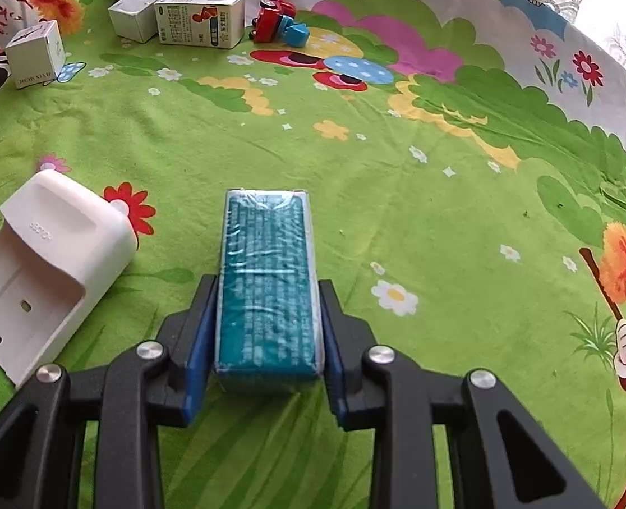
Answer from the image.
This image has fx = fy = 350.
**Question:** Please tell me the depth of the teal box near (267, 281) as seen from the camera.
**Answer:** 4.1 in.

**Question:** Please tell me the depth of pixel (248, 318) as seen from the camera.
**Answer:** 3.8 in.

**Question:** Please tell me the depth of pixel (147, 243) as seen from the camera.
**Answer:** 5.3 in.

**Question:** Please tell me the depth of pixel (162, 137) as seen from the camera.
**Answer:** 6.7 in.

**Question:** Please tell me the depth of pixel (294, 148) as seen from the camera.
**Answer:** 7.0 in.

**Question:** Please tell me the depth of pixel (345, 359) as seen from the camera.
**Answer:** 3.3 in.

